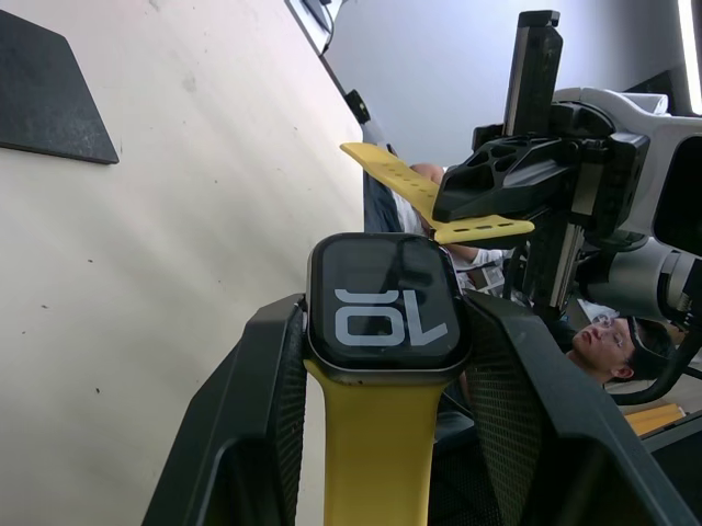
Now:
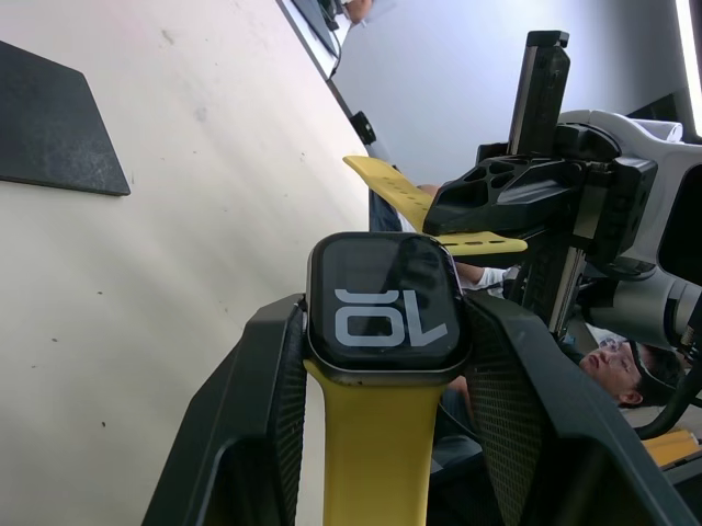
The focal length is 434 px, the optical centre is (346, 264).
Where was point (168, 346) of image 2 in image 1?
[162, 316]
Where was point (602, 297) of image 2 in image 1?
[598, 273]
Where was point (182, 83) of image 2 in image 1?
[170, 52]
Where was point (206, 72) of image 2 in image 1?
[195, 42]
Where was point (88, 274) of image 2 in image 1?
[77, 242]
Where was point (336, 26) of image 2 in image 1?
[328, 1]
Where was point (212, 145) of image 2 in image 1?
[202, 116]
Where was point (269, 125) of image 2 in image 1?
[260, 98]
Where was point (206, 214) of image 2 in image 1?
[198, 185]
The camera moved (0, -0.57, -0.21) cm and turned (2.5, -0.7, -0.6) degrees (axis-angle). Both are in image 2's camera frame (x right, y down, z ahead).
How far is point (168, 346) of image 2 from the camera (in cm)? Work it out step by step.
Same point in image 1: (162, 316)
Lens distortion: small
Without the rotation = (162, 316) rotated by (-2.5, 0.7, 0.6) degrees = (166, 333)
Shift in y = 333 − 346 = -13 px
Pixels from centre = 333 − 264 = 69 px
Depth = (focal length × move down − pixels from centre × move ahead) ÷ shift = (434 × (-0.57) − 69 × (-0.21)) ÷ (-13) = (-247.38 − (-14.49)) ÷ (-13) = -232.89 ÷ (-13) = 17.9 cm
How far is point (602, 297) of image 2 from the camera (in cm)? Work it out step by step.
Same point in image 1: (598, 273)
Lens distortion: small
Without the rotation = (598, 273) rotated by (-2.5, 0.7, 0.6) degrees = (605, 295)
Shift in x = 605 − 602 = 3 px, too small to triangulate
Depth ≈ 31.0 cm
